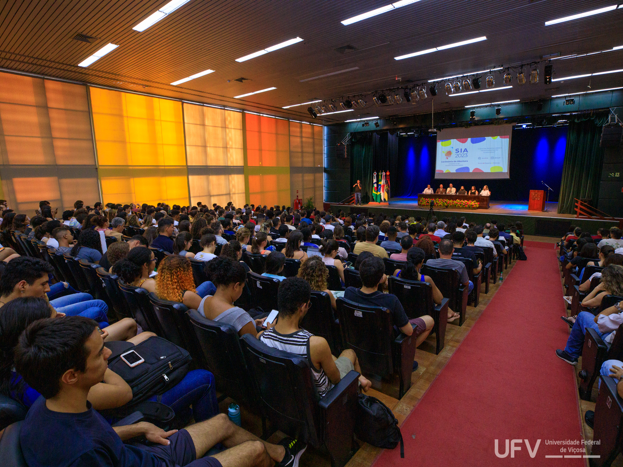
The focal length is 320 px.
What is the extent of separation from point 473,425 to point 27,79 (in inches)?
478

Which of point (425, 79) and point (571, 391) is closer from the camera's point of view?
point (571, 391)

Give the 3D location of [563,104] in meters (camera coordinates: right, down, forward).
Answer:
(9.32, -4.77, 12.03)

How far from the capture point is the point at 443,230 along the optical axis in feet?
22.3

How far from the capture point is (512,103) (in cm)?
1297

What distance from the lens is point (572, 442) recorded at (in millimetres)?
2307

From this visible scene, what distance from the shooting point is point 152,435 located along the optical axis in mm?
1433

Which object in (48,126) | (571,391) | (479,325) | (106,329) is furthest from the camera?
(48,126)

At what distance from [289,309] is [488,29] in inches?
288

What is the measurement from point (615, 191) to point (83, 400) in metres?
15.7

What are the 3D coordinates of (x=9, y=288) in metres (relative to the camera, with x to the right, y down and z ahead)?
(-2.06, 0.38, 2.12)

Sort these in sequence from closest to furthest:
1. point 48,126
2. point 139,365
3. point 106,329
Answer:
point 139,365 < point 106,329 < point 48,126

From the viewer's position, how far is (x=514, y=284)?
6.06 metres

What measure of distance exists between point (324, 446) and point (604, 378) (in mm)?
1862

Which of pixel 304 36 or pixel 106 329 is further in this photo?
pixel 304 36

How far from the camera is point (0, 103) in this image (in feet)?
26.4

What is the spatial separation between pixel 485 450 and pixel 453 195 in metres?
14.2

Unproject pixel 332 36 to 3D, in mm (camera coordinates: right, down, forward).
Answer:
(418, -4070, 6602)

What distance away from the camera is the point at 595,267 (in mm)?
4226

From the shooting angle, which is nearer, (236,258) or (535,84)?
(236,258)

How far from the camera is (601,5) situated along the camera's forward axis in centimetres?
554

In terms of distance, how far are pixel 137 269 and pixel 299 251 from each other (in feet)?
6.43

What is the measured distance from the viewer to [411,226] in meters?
5.62
